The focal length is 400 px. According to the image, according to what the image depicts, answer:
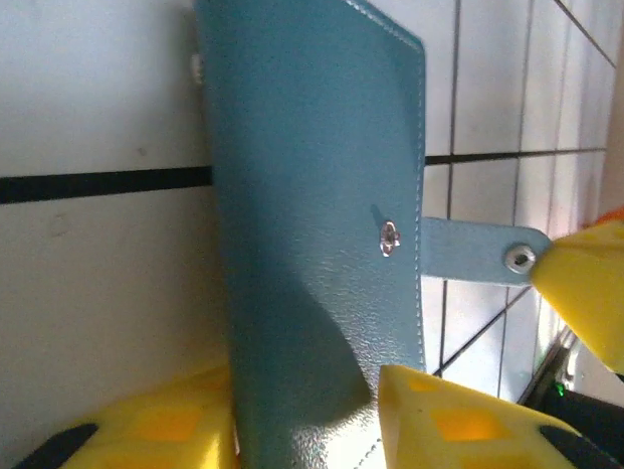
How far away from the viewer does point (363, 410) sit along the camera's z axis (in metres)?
0.10

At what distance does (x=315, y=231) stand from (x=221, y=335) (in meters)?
0.04

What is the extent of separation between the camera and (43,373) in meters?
0.06

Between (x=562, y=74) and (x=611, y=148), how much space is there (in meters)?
0.33

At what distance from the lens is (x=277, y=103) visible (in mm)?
70

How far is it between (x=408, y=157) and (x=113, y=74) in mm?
70

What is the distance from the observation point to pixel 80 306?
0.07m

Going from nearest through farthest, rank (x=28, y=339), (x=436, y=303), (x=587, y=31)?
1. (x=28, y=339)
2. (x=436, y=303)
3. (x=587, y=31)

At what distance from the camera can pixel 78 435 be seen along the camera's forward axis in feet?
0.20

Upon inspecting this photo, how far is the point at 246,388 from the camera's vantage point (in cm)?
7.2

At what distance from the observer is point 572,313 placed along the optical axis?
0.13 meters

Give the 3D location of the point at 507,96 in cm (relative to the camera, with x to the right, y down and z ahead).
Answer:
(10.7, -7.5, 21.7)

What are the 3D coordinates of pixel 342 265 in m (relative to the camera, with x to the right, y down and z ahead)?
(0.006, 0.006, 0.084)

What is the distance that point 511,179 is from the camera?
0.789 ft

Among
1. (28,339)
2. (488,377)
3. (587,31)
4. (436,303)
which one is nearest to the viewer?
(28,339)

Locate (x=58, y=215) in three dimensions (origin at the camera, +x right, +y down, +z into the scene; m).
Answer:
(-0.041, -0.003, 0.063)

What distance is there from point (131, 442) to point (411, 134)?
9.1 centimetres

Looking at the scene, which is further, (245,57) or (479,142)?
(479,142)

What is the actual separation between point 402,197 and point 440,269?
0.106ft

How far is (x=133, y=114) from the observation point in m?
0.07

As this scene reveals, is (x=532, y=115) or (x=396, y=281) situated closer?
(x=396, y=281)

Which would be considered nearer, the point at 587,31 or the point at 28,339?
the point at 28,339

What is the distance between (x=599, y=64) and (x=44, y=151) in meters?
0.52
